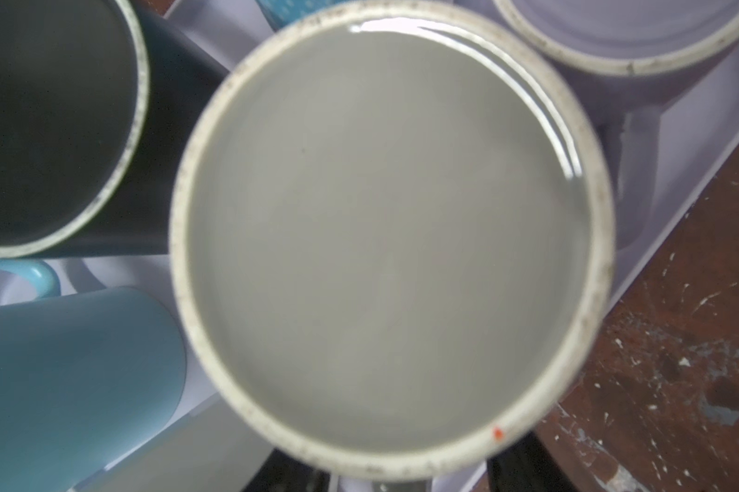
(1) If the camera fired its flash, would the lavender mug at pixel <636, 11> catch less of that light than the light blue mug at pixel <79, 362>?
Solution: No
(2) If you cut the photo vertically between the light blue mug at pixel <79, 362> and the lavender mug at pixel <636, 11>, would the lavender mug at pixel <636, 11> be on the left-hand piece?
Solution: No
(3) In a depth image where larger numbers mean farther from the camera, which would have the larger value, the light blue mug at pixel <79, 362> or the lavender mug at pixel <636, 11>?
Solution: The light blue mug
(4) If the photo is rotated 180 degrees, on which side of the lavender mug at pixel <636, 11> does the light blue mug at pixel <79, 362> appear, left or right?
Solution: Right
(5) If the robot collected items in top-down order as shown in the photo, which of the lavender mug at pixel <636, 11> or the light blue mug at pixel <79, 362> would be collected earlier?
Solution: The lavender mug
